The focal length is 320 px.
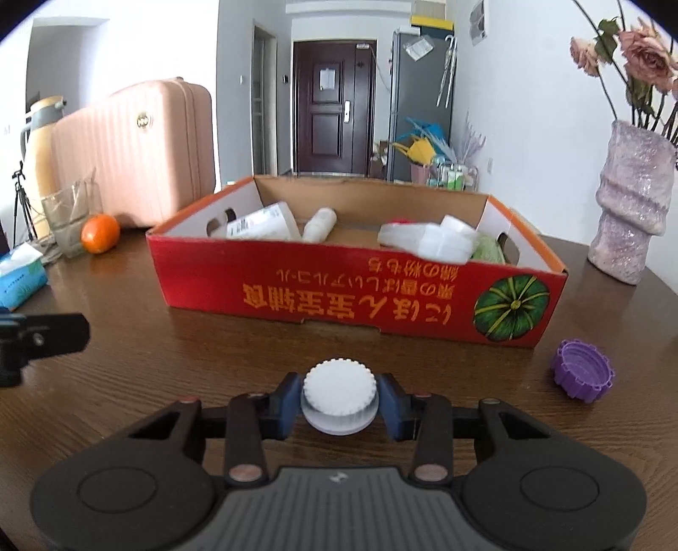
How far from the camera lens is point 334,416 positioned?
12.5cm

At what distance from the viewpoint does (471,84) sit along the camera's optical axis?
1.68m

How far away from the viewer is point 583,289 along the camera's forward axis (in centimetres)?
31.4

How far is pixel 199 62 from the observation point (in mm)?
1836

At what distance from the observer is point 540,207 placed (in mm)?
981

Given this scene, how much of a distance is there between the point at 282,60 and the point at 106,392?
450.7 centimetres

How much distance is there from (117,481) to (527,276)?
0.751ft

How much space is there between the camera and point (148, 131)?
329mm

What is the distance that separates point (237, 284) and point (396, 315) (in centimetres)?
11.9

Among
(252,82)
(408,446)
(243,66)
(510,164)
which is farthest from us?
(252,82)

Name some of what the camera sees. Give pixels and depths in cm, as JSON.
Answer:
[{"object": "white cap", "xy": [339, 392], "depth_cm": 13.3}, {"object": "dark wooden table", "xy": [170, 360], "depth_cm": 20.4}, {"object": "red cardboard box", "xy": [360, 297], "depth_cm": 21.8}]

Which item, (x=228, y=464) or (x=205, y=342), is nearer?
(x=228, y=464)

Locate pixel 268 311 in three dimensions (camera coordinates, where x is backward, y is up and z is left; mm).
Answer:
(-240, -4, 56)

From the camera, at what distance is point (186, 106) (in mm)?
351

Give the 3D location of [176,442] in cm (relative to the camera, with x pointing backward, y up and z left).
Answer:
(-6.3, -3.3, 3.9)

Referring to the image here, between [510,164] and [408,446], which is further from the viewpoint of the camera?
[510,164]

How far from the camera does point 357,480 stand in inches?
2.14

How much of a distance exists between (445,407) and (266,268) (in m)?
0.16
